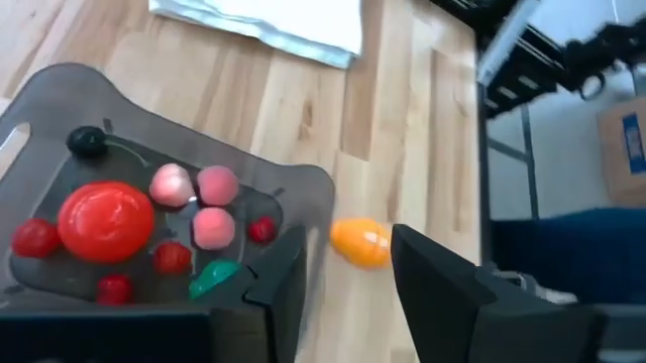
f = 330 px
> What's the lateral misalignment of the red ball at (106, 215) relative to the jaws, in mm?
Approximately 149 mm to the left.
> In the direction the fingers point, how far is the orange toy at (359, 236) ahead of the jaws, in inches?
7.1 in from the fingertips.
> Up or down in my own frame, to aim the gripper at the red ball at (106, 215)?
For pointing at the red ball at (106, 215), the required vertical shift in the gripper's frame is down.
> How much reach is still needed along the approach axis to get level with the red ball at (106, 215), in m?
0.089 m forward.
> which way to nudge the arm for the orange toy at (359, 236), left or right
That's right.
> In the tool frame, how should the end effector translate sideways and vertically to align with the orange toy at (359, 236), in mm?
Go 22 mm to the right and 98 mm down.
